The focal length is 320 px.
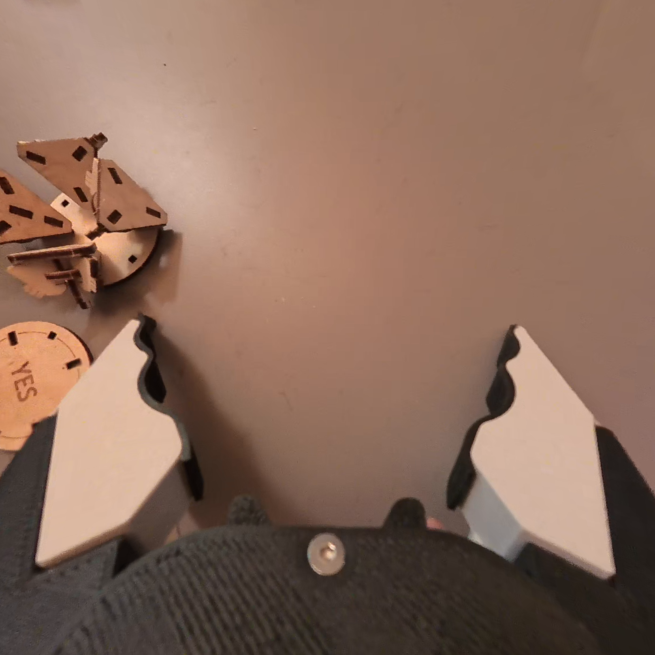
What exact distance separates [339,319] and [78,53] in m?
0.195

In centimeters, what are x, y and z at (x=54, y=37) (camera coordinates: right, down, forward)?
(-14.3, -15.2, 17.1)

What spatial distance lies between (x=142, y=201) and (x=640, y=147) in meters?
0.238

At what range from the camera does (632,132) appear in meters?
0.162

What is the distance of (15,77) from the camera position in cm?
16.6

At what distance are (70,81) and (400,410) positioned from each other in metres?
0.230

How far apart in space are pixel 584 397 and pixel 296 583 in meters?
0.147

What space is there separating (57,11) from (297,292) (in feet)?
0.665

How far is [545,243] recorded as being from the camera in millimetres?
150

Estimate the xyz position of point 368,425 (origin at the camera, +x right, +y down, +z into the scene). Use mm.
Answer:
(17, 42, 134)

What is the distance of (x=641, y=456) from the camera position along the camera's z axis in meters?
0.131

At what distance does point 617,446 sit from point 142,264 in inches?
6.86

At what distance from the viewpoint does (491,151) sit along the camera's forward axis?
0.523ft

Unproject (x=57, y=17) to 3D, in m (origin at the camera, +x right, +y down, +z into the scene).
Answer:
(-0.143, -0.165, 0.173)

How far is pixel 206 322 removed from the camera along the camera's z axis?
0.142 m

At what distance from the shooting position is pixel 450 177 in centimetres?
15.7

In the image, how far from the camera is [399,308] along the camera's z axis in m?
0.144

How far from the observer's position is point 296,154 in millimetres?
159
